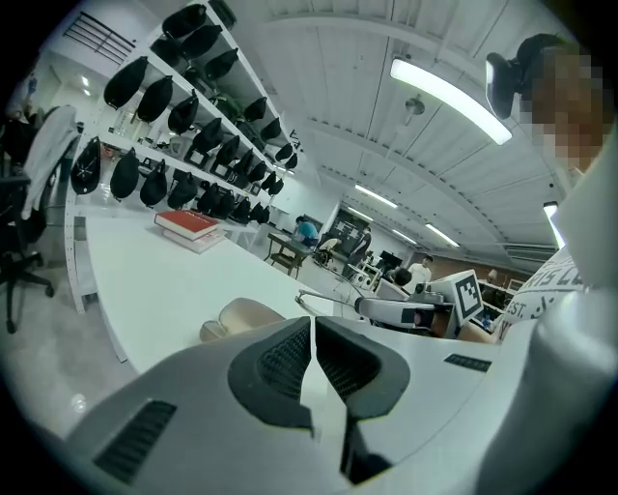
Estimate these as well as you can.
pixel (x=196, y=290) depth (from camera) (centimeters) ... 29.1
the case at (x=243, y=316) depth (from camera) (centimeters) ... 27.5
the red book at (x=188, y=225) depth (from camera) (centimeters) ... 42.8
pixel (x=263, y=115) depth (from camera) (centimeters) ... 92.3
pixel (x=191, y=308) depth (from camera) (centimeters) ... 23.9
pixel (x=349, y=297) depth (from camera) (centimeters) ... 274.8
